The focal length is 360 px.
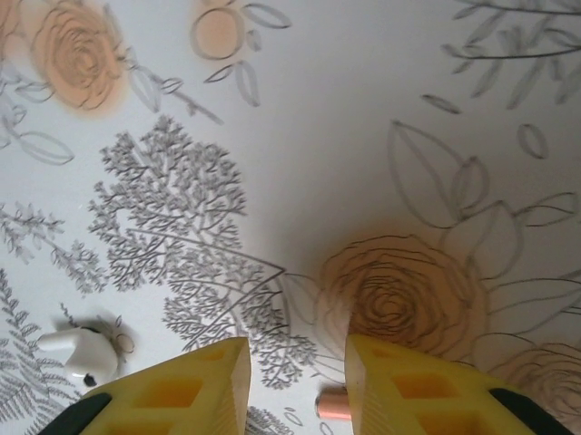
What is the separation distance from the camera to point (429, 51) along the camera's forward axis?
0.230 feet

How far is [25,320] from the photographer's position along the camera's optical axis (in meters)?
0.134

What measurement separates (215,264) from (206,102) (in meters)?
0.043

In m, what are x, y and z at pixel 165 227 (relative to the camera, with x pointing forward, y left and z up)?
(0.102, 0.037, -0.003)

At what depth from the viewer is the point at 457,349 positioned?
8.6cm

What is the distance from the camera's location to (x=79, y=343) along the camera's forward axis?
116 millimetres

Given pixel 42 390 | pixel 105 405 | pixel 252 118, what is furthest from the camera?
pixel 42 390

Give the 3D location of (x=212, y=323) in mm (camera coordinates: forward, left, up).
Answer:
(106, 24, -32)

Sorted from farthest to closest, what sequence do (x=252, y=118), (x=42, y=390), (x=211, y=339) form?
(x=42, y=390) > (x=211, y=339) > (x=252, y=118)

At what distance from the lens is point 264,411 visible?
0.362 ft

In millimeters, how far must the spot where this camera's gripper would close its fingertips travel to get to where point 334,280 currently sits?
22

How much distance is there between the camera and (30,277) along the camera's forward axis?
4.97 inches

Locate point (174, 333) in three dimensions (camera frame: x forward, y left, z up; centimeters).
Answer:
(11.2, 3.8, -3.7)

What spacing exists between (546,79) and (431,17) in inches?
0.97

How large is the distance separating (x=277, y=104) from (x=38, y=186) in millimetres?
85

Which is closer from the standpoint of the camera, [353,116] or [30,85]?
[353,116]

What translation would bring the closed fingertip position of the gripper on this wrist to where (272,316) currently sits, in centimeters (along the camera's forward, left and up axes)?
(0.6, 0.7, 0.8)

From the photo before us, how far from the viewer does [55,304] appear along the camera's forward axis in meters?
0.126

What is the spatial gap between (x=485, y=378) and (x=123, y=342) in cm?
11.0

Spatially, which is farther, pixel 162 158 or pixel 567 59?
pixel 162 158

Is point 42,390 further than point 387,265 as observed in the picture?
Yes

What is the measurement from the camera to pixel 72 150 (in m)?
0.104

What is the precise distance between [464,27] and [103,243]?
111mm

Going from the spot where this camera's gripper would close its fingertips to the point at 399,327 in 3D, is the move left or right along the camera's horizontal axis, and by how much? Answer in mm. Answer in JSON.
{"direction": "right", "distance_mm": 26}

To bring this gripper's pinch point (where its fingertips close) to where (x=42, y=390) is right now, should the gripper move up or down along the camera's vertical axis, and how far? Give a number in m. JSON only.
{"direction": "down", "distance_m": 0.035}

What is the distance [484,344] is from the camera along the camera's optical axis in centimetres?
8.3

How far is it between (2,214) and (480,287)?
150 millimetres
